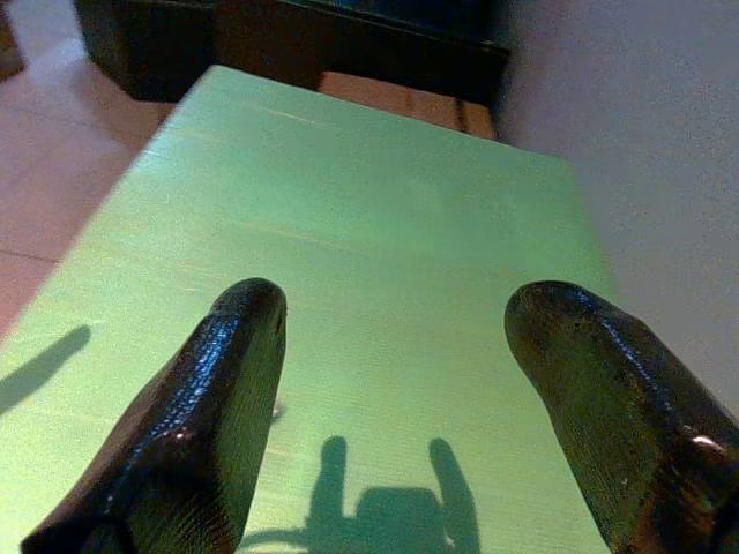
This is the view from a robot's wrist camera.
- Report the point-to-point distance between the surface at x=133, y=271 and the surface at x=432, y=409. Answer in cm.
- Approximately 21.6 cm
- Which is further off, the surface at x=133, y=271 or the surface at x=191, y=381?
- The surface at x=133, y=271
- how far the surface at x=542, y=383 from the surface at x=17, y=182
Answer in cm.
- Approximately 122.7 cm
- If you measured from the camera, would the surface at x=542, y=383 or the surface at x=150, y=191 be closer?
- The surface at x=542, y=383
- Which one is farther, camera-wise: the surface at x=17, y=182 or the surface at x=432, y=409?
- The surface at x=17, y=182
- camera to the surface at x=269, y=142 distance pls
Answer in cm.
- Approximately 44.5 cm
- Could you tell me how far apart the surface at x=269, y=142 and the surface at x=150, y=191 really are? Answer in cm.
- Approximately 12.5 cm
